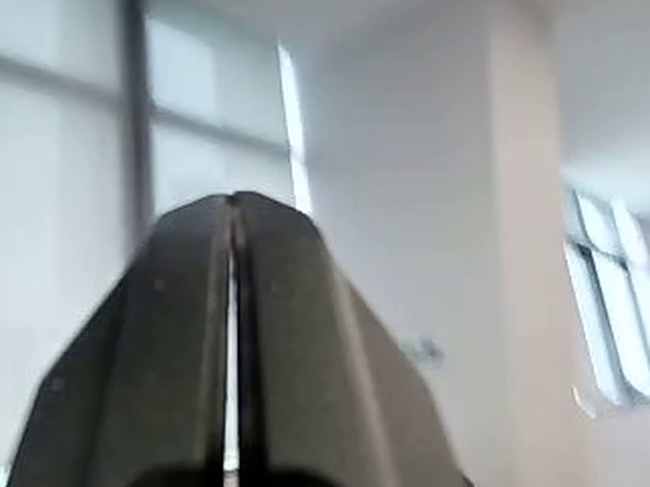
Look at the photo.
What's the distance from my viewpoint to point (292, 222)? Reply in plain English. Answer: Around 0.078 m.
Looking at this photo, what's the depth of point (141, 284)? Reply in plain English. Answer: The camera is 0.066 m from point (141, 284).
Tell me the distance from the viewpoint to point (365, 337). Reply in plain English. Answer: I'd say 0.068 m.
Along the viewing direction, how far away is point (377, 343)? Reply in plain English. Answer: About 0.068 m from the camera.
Length of the straight line joining point (141, 284) and point (292, 222)? Reply in plain English. Answer: The distance is about 0.021 m.
